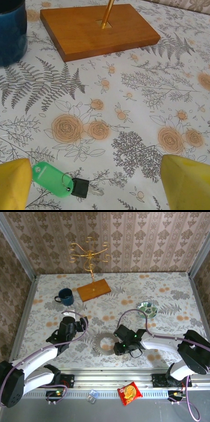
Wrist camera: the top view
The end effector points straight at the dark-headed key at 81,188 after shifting 1 cm to the left and 10 cm down.
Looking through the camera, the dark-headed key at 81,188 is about 19 cm away.
